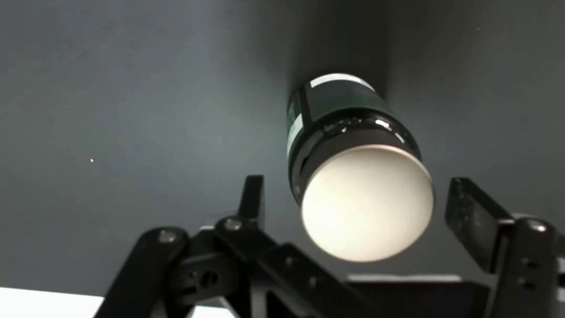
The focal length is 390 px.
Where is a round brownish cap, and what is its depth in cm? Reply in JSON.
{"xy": [367, 203], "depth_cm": 15.6}
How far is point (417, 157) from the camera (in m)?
0.161
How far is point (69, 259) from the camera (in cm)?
31.0
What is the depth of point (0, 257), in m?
0.307
